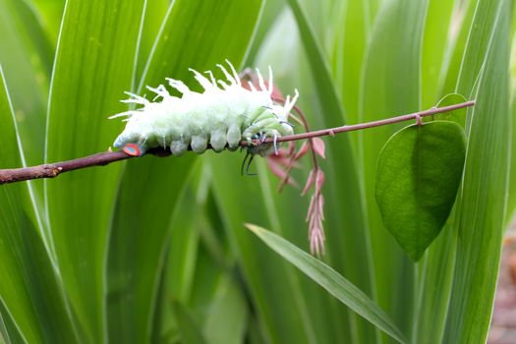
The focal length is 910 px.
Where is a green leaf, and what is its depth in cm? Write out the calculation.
Location: (420, 182)
Endpoints: (405, 252), (434, 121)
Size in the image = sqrt((434 - 405)^2 + (252 - 121)^2) = 134 px
Physical size ≈ 5.7 cm
Depth = focal length * physical size / size in the image = 910 * 5.7 / 134 = 38.7 cm
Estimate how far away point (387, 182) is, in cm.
38.4
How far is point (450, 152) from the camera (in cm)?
38.0
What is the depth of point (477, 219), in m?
0.384
